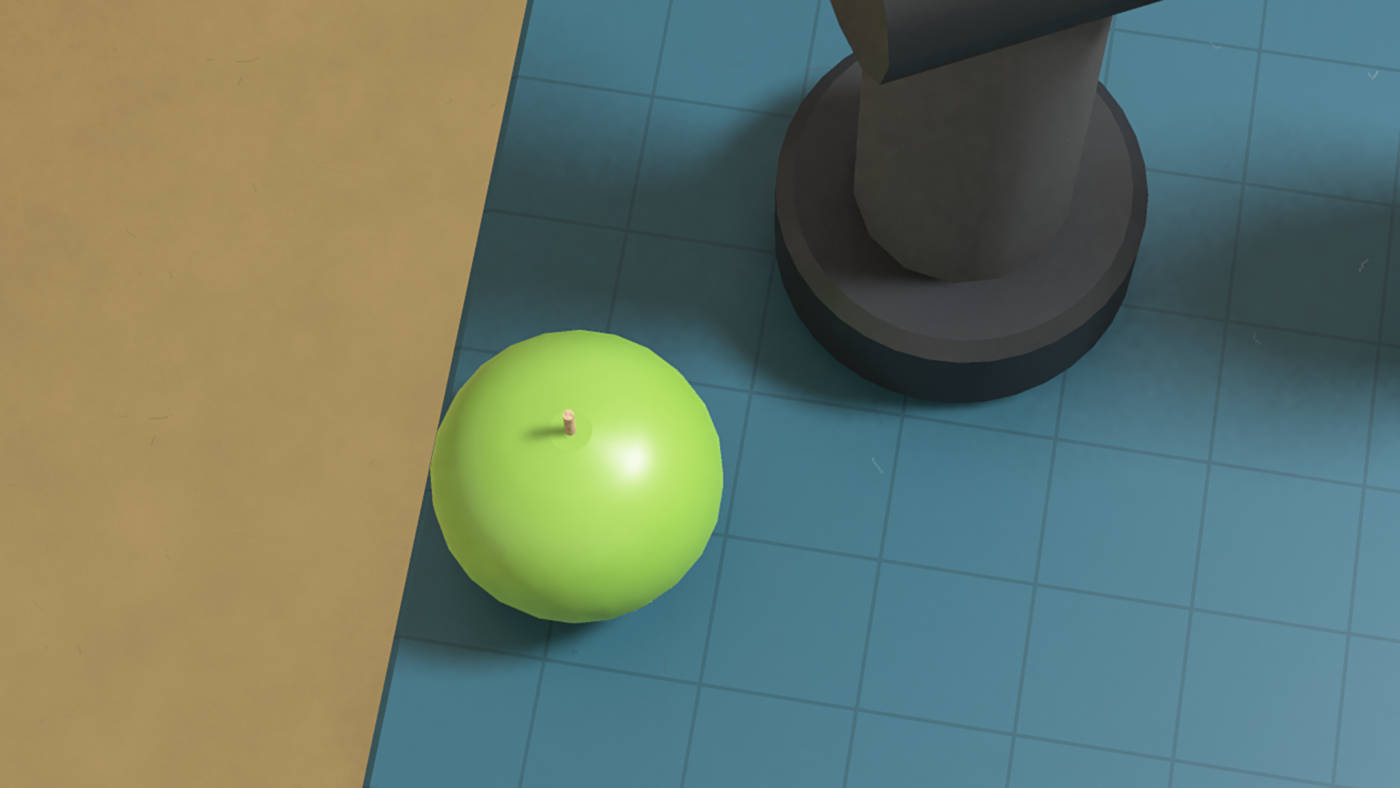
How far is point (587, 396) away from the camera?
2.442 feet

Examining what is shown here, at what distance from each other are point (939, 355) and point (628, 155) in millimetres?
105

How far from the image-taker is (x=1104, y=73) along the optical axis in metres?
0.839

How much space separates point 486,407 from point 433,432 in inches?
33.33

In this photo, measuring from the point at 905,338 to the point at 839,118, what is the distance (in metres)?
0.058

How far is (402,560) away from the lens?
1569 mm

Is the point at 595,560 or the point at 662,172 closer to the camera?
the point at 595,560

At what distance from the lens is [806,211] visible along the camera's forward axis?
788 millimetres

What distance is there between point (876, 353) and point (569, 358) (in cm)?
8.0

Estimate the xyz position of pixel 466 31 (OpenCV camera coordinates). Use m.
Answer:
(-0.117, -0.181, 1.667)

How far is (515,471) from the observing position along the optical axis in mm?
740

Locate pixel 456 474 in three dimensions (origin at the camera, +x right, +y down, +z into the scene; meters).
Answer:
(-0.055, 0.018, 0.749)

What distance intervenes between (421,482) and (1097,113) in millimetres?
825

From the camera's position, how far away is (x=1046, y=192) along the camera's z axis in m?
0.747

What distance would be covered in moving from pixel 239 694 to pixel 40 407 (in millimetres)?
176

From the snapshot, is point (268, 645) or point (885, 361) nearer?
point (885, 361)

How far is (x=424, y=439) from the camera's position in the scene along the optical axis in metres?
1.590

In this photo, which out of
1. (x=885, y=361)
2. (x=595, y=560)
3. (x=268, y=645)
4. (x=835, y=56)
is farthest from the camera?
(x=268, y=645)

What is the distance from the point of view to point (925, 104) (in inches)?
27.55

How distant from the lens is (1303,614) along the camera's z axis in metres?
0.788

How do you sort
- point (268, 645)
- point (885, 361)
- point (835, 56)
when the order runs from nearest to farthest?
point (885, 361) < point (835, 56) < point (268, 645)

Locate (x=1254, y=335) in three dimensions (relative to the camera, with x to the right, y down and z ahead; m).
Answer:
(0.135, -0.014, 0.813)

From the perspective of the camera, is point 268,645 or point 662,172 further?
point 268,645
